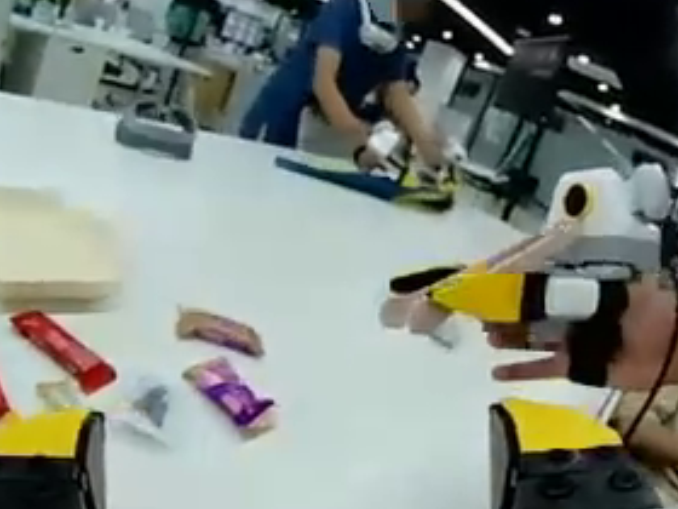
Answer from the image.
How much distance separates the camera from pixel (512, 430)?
104 millimeters
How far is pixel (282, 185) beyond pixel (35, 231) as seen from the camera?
650 millimeters
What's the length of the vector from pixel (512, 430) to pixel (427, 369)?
524 millimeters
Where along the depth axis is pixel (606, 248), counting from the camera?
294 millimeters
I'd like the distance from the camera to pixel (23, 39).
2460 millimeters
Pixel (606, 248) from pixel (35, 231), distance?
544 millimeters
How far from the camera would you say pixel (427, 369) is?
613 millimeters
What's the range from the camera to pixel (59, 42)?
2380 millimeters
